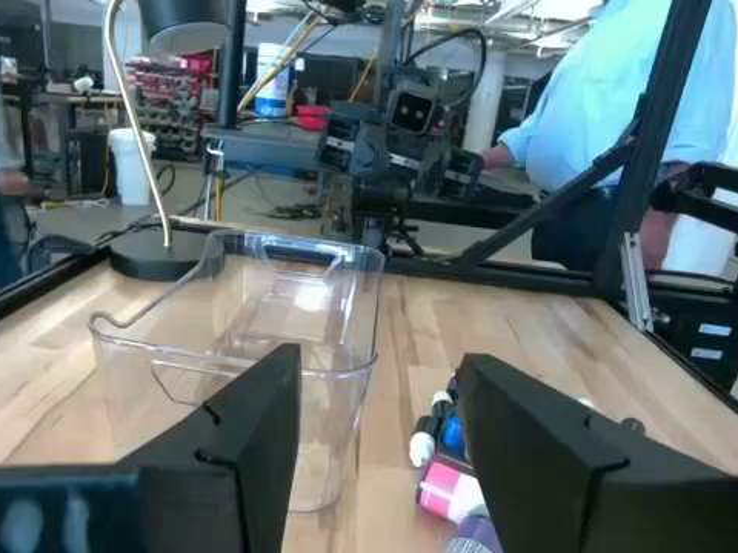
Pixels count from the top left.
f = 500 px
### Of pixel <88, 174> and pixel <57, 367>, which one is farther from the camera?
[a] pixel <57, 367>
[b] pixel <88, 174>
b

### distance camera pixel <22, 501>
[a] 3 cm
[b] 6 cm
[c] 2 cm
a

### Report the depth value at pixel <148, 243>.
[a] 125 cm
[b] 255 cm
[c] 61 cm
c

